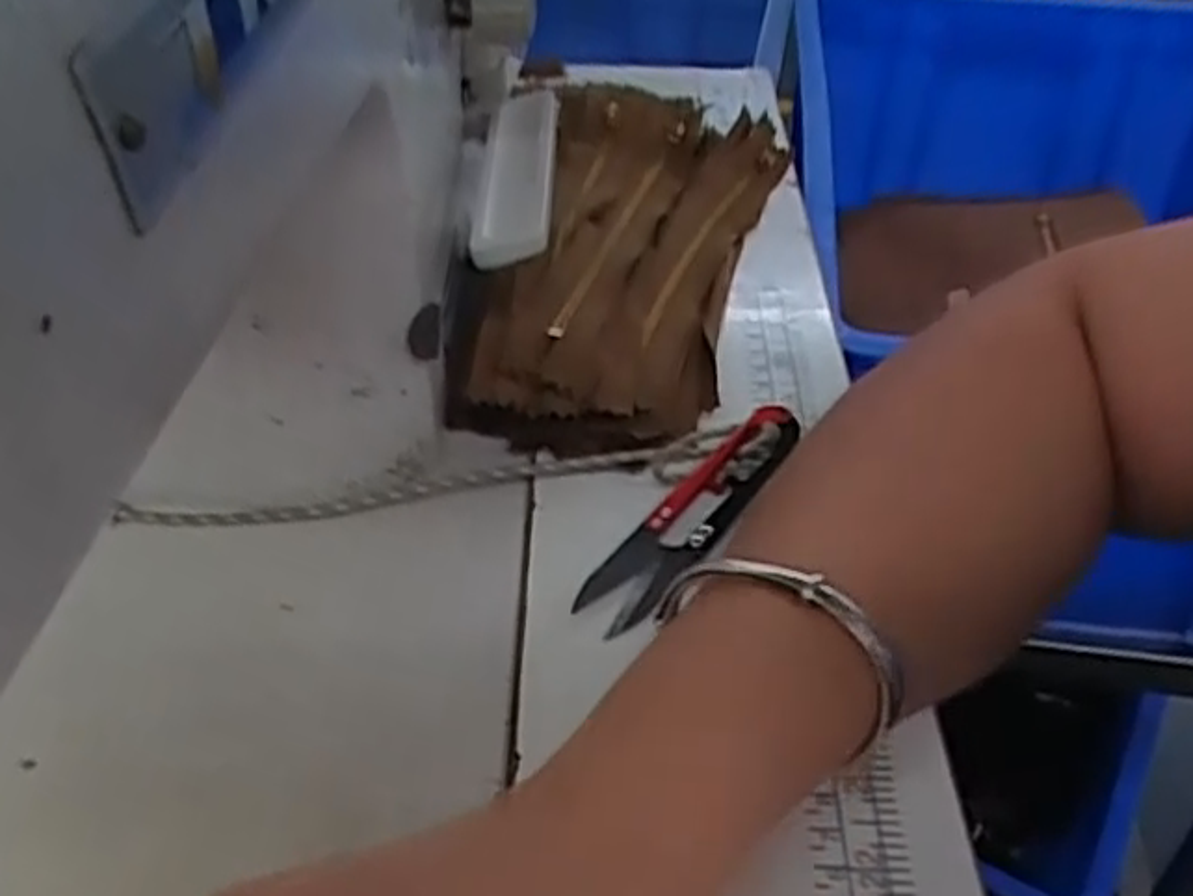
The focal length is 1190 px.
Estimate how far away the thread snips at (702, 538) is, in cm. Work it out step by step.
Edges: (774, 405), (574, 614)
Physical size ≈ 8.8 cm
Size in the image = √((774 − 574)² + (614 − 405)²) = 289 px
Depth = focal length × physical size / size in the image = 1190 × 8.8 / 289 = 36.2 cm
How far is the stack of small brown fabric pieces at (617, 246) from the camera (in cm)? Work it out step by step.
Edges: (659, 95), (552, 450)
Physical size ≈ 14.7 cm
Size in the image = √((659 − 552)² + (450 − 95)²) = 371 px
Depth = focal length × physical size / size in the image = 1190 × 14.7 / 371 = 47.2 cm
